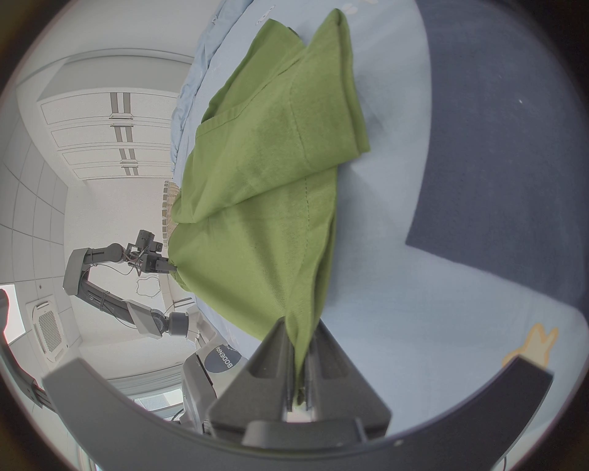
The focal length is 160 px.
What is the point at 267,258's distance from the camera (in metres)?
0.12

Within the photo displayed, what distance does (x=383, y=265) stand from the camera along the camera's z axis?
70 millimetres

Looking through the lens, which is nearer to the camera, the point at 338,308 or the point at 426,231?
the point at 426,231

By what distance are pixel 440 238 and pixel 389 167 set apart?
1.49 inches

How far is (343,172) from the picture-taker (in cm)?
8.0

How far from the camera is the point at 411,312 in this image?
0.06 meters

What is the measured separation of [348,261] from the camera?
0.08m

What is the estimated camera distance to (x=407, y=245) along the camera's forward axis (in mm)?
61

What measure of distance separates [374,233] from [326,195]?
33 millimetres

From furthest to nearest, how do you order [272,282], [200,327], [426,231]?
[200,327], [272,282], [426,231]

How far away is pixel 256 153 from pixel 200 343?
0.53 meters

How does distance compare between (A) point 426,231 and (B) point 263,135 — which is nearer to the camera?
(A) point 426,231

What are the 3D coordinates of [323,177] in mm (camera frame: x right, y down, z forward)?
(17, -33, 84)

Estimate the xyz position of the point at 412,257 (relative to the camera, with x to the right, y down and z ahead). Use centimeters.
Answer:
(5.3, 1.0, 6.0)

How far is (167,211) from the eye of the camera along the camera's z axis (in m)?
0.45

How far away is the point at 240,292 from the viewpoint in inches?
6.09

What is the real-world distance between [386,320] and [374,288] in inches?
0.75

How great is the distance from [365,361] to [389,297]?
1.95 inches

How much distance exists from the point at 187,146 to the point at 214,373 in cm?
70.9

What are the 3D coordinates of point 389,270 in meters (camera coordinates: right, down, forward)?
(0.046, 0.016, 0.068)

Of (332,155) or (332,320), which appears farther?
(332,320)

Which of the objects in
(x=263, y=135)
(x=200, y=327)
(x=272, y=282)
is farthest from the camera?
(x=200, y=327)

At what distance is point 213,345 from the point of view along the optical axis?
0.27 metres
